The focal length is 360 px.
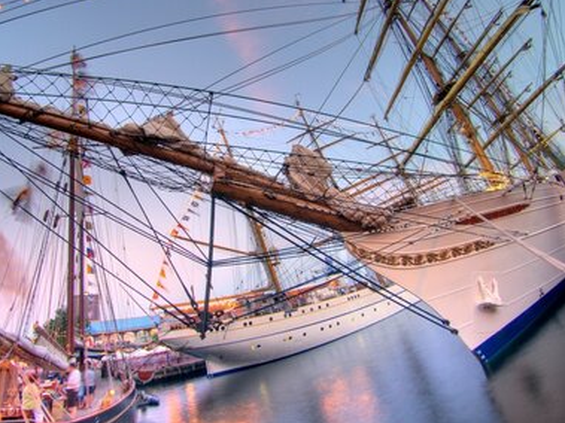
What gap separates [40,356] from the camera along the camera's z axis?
39.0 feet

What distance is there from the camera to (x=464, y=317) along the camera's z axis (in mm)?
9944

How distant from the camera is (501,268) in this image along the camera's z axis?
10591 millimetres

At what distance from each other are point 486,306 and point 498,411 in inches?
125

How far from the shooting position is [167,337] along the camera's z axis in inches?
1030

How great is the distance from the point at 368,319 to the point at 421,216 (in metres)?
30.8

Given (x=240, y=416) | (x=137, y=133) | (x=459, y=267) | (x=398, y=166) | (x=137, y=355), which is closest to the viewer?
(x=137, y=133)

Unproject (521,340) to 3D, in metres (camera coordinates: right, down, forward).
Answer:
(7.32, 3.96, 11.18)

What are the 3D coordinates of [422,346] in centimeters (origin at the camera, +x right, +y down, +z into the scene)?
(767, 739, 1989)

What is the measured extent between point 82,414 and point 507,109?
20.4 meters

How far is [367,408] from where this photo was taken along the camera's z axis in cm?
1117

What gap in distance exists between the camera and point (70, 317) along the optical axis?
15071mm

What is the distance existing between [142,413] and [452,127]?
2294 centimetres

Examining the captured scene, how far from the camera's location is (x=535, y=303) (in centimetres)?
1214

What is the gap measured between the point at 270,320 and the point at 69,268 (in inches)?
626

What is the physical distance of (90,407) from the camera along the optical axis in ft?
38.1

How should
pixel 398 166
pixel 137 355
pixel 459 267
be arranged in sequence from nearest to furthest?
pixel 398 166 < pixel 459 267 < pixel 137 355

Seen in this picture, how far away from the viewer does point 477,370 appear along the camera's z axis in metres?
11.3

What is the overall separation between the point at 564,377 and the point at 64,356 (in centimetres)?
1668

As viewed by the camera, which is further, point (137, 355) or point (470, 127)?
point (137, 355)

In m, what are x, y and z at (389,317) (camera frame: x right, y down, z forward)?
(13.20, 13.13, 44.67)

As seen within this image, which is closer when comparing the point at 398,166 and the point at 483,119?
the point at 398,166

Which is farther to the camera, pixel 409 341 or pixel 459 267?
pixel 409 341
